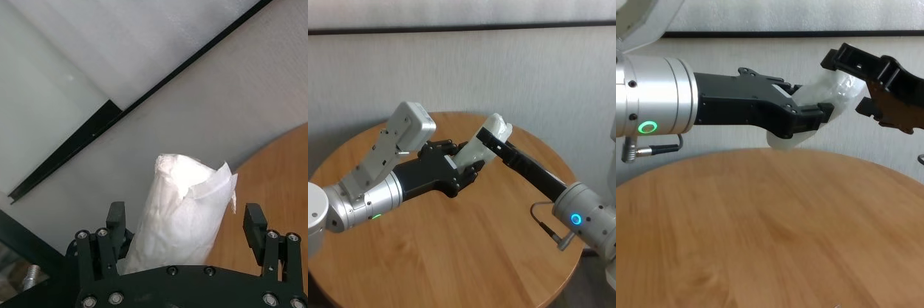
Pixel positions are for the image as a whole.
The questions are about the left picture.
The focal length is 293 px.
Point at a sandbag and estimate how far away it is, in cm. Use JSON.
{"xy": [180, 213], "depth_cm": 14.7}
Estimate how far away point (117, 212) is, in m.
0.161
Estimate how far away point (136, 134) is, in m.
0.824
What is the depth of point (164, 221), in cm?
14.9
